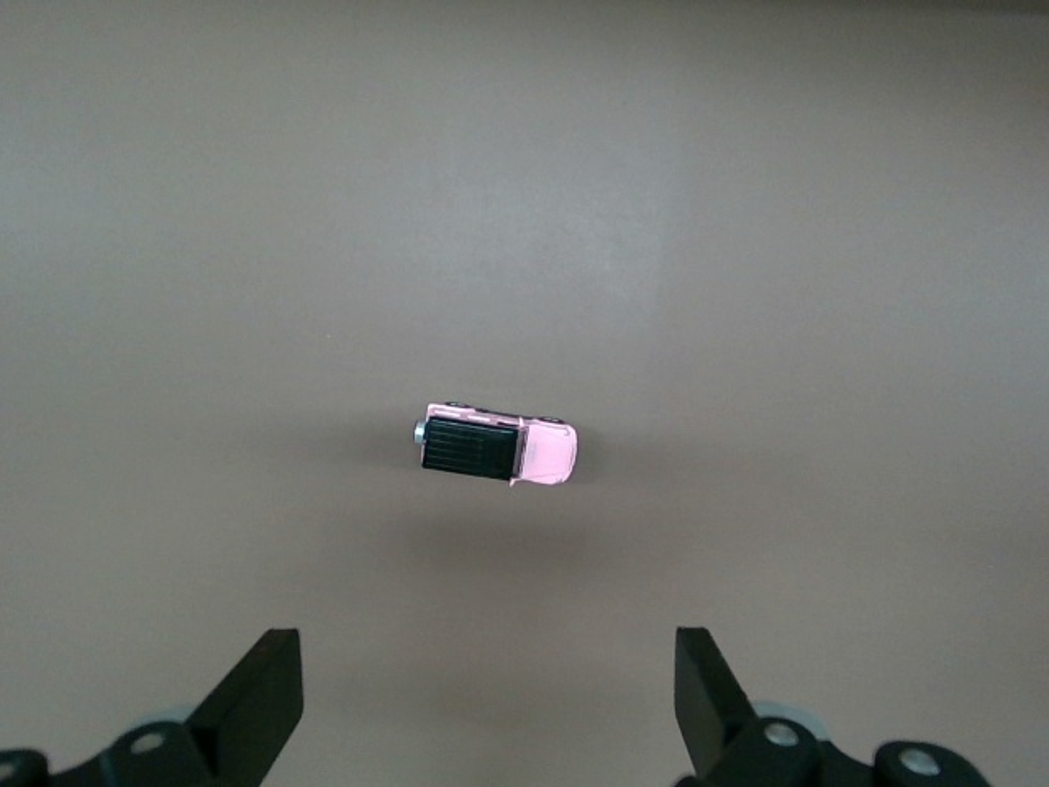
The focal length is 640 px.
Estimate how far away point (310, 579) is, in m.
0.56
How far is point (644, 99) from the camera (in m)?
0.51
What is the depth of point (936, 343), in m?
0.54
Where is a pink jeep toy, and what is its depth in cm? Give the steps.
Location: (471, 441)
Endpoints: (416, 432), (574, 458)
Size in pixels = sqrt((574 - 416)**2 + (458 - 432)**2) = 160 px
True size ~ 12.9 cm
Distance from the camera = focal length * true size / size in pixels = 640 * 12.9 / 160 = 51.6 cm
